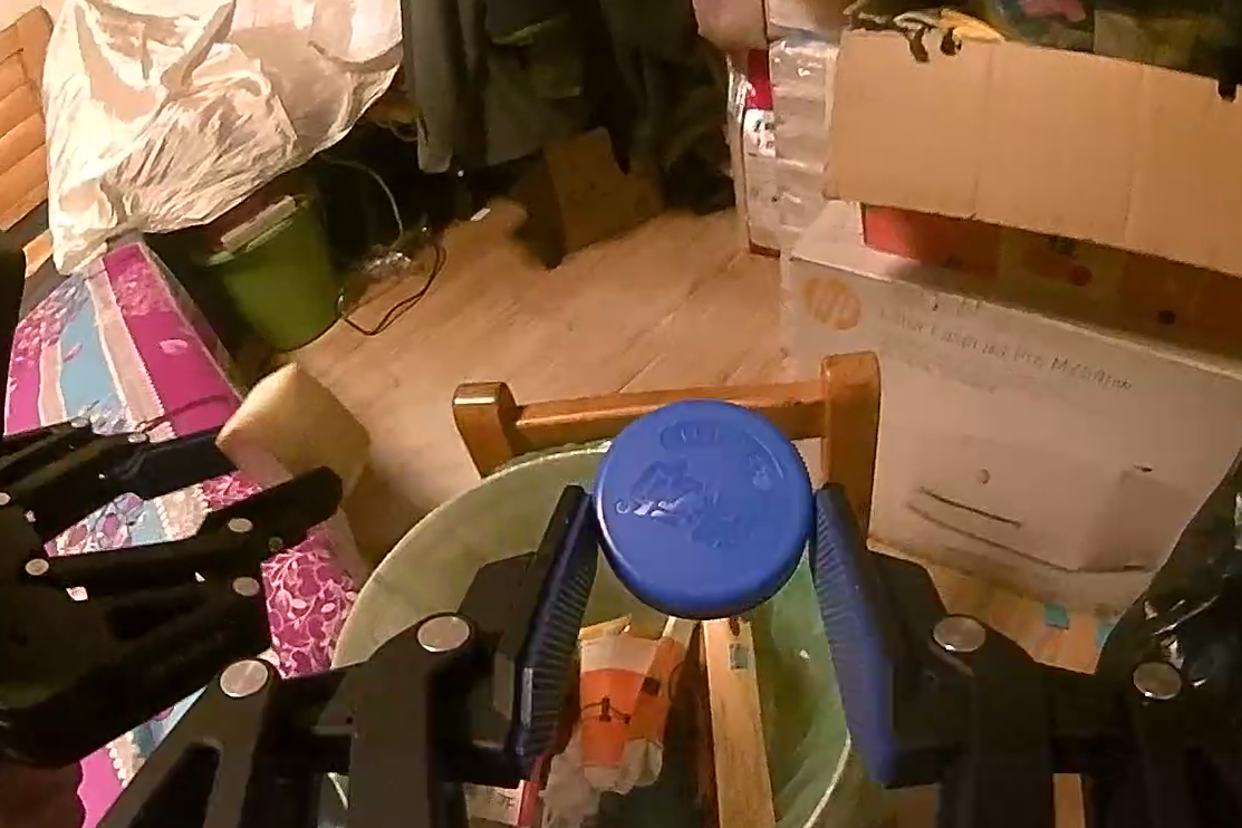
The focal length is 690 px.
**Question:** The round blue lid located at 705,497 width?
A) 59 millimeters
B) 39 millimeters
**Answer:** B

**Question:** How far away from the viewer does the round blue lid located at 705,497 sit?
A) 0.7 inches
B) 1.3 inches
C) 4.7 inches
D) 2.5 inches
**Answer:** C

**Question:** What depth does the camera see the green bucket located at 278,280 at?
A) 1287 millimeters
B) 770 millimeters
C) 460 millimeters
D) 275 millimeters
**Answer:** A

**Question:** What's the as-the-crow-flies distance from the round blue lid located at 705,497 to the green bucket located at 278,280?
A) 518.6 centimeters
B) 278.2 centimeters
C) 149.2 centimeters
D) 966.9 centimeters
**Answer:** C

